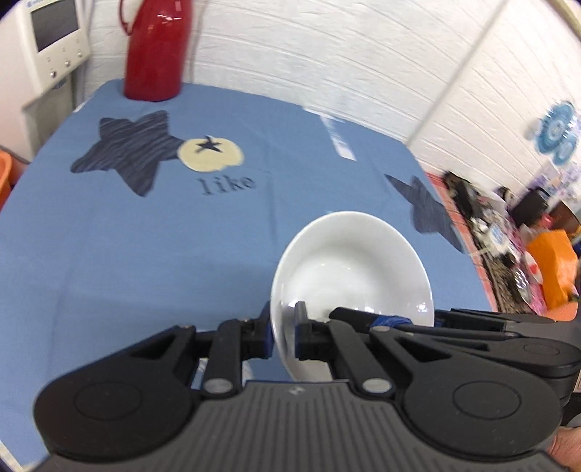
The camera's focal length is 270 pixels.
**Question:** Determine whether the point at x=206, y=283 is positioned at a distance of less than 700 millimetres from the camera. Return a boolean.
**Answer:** True

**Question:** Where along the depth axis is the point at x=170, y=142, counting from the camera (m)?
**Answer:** Around 0.386 metres.

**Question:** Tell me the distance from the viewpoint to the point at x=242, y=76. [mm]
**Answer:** Its depth is about 552 millimetres.

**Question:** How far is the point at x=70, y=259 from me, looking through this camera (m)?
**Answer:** The depth is 0.222 metres.

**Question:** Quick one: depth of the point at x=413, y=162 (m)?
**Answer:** Close to 0.694 metres.

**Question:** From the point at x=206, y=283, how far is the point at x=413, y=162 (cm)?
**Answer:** My estimate is 64.7 centimetres.

